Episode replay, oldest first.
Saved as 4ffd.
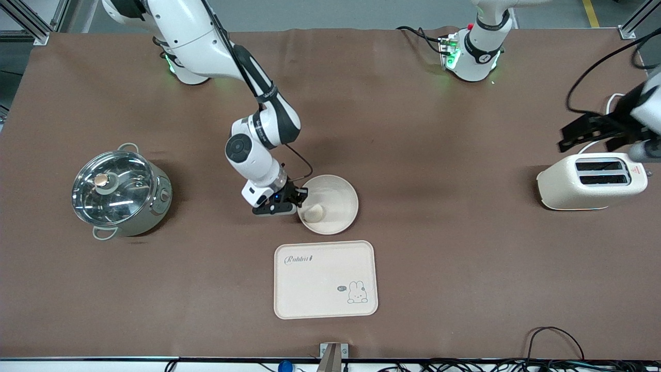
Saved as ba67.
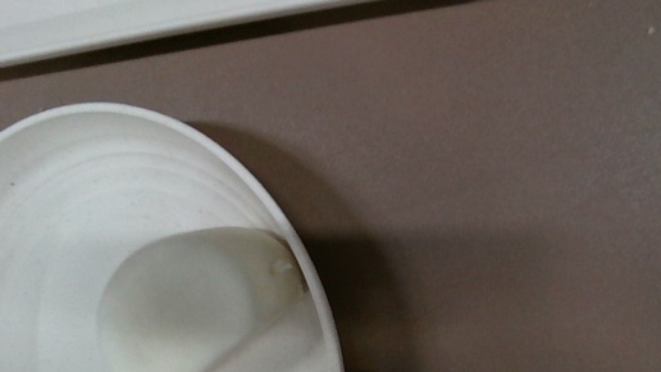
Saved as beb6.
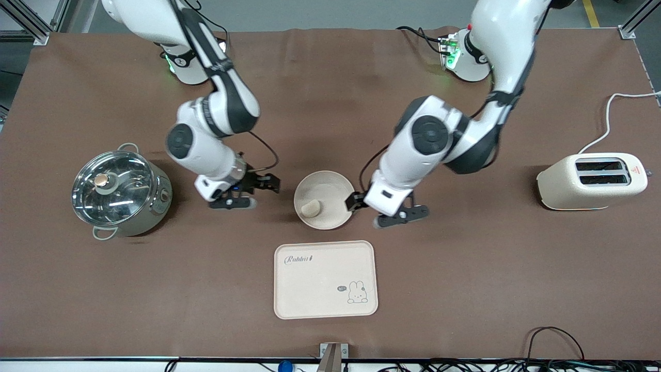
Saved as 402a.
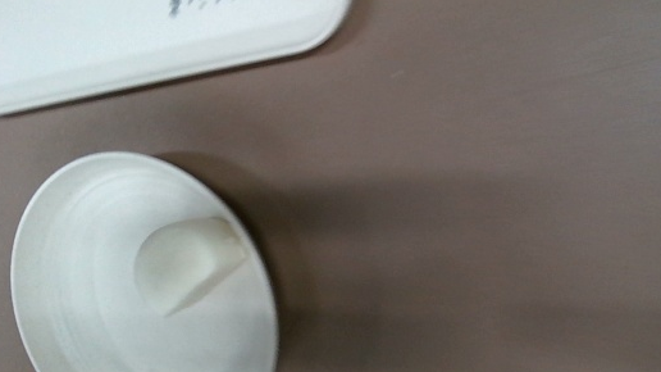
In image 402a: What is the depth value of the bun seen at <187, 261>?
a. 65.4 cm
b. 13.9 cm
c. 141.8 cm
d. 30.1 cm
d
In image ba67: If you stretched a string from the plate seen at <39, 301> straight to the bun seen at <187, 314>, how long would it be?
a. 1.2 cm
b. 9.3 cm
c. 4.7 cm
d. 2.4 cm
b
